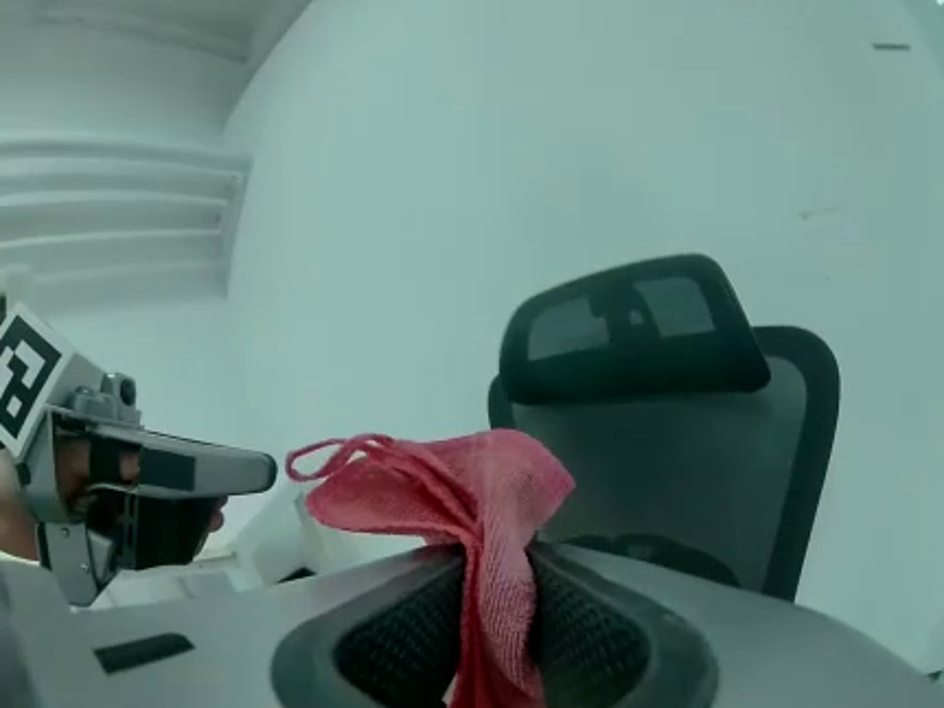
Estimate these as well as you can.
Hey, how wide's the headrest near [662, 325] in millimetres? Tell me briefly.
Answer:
178 millimetres wide.
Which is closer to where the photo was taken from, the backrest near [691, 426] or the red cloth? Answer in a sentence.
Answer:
That would be the red cloth.
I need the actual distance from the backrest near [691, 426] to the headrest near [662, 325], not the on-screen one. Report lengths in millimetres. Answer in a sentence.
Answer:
I get 140 millimetres.
